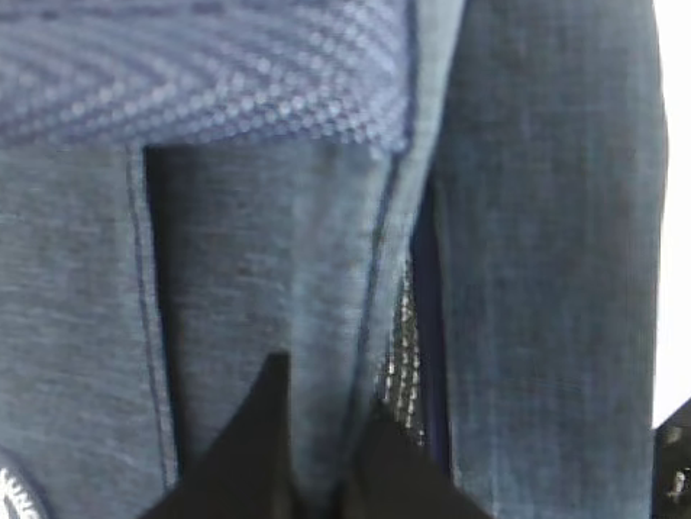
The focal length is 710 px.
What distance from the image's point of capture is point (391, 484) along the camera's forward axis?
0.267 feet

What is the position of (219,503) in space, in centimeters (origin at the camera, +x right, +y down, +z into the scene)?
(-1.3, 2.6, 7.5)

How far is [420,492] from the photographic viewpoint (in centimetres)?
8.0

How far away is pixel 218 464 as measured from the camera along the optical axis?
8.4cm

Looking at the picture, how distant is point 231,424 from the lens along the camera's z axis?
9.7 cm

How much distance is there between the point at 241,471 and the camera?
0.271 ft

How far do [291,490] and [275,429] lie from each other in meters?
0.01

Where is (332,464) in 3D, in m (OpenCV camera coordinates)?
(-0.002, 0.024, 0.086)

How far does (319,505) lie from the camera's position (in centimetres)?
8.6

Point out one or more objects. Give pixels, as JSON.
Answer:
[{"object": "bag", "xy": [23, 274]}]

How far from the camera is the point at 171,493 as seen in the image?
0.08 metres

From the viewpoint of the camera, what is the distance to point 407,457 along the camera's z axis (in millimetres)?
88
